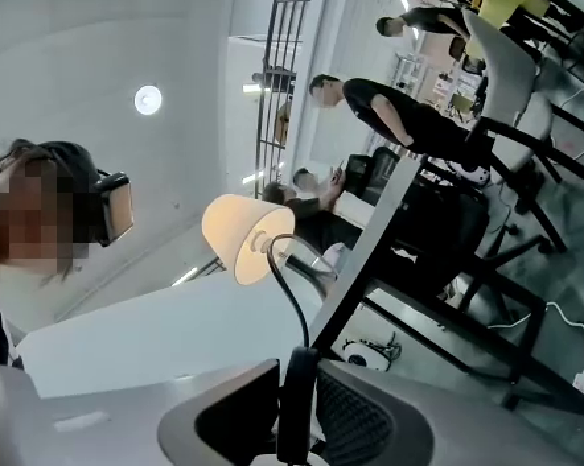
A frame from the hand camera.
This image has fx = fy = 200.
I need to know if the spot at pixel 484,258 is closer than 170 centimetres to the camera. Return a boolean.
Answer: true
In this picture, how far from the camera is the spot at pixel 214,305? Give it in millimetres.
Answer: I'd estimate 2266 millimetres.
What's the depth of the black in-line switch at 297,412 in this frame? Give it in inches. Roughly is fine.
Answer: It's roughly 3 inches from the lens.
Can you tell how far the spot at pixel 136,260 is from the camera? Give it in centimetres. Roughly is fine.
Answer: Estimated at 504 centimetres.
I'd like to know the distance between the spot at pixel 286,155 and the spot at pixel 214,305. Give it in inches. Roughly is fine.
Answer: My estimate is 107 inches.
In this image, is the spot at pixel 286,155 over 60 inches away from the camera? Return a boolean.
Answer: true
